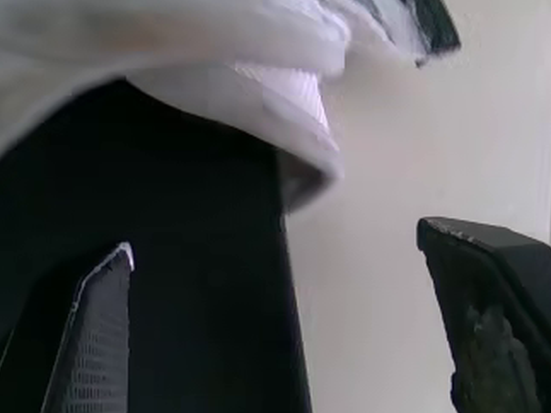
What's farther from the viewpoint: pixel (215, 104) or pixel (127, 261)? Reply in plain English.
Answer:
Out of pixel (215, 104) and pixel (127, 261), the one further from the camera is pixel (215, 104).
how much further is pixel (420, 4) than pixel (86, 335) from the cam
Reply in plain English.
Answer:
The range offset of pixel (420, 4) beyond pixel (86, 335) is 133 millimetres.
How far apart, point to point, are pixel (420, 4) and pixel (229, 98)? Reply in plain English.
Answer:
Going straight from pixel (420, 4) to pixel (229, 98) covers 112 millimetres.
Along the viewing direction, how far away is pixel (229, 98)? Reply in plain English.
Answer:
Pixel (229, 98) has a depth from the camera of 116 millimetres.
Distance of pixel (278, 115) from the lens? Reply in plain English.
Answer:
Along the camera's viewing axis, pixel (278, 115) is 128 millimetres out.
